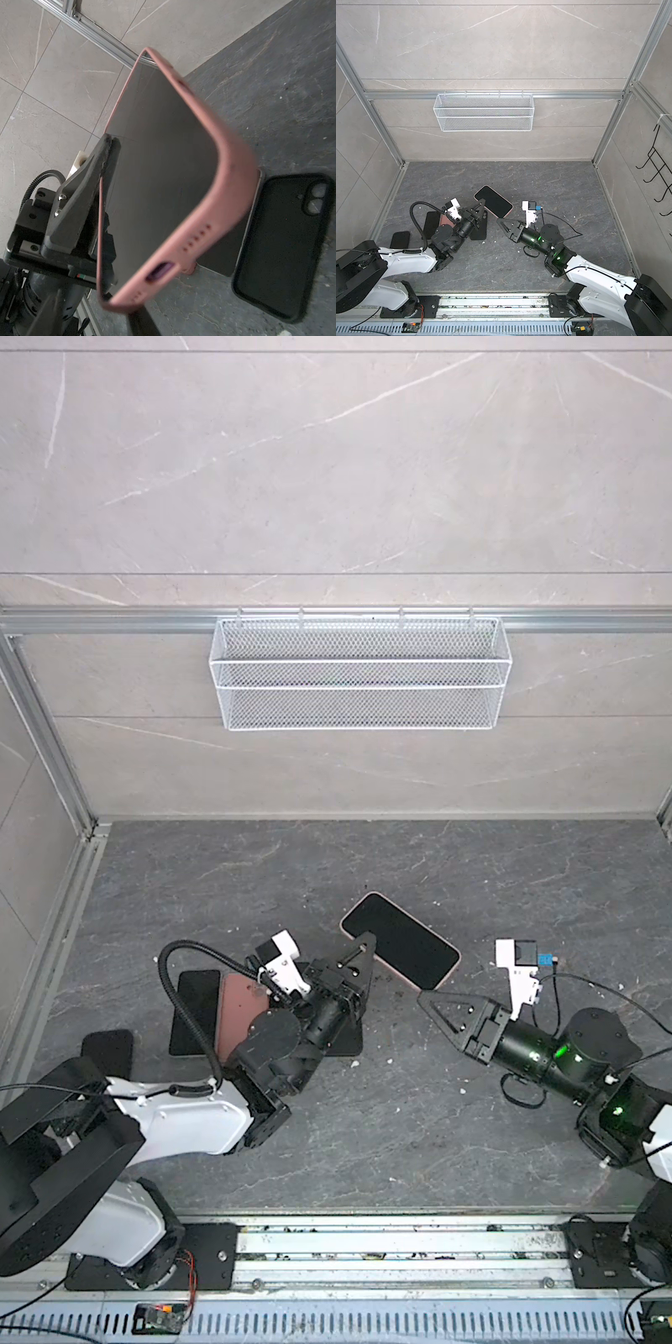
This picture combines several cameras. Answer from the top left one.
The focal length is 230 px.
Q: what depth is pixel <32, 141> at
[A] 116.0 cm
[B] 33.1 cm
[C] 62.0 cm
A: C
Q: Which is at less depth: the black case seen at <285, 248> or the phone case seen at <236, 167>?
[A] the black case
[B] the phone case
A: B
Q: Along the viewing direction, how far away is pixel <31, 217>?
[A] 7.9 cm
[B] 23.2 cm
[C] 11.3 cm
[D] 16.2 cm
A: D
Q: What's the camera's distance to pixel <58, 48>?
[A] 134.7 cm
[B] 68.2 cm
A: B
